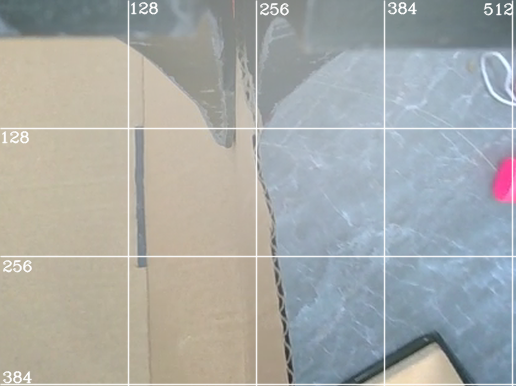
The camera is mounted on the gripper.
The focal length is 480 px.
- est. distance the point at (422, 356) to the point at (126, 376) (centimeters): 22.4
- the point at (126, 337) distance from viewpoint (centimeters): 17.9
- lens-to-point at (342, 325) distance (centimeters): 32.5
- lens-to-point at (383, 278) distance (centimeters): 31.2
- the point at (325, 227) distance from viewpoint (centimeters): 29.1
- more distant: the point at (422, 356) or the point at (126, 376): point at (422, 356)
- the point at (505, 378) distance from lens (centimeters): 36.4
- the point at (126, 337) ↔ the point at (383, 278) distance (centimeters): 18.6
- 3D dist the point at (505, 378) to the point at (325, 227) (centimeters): 19.9
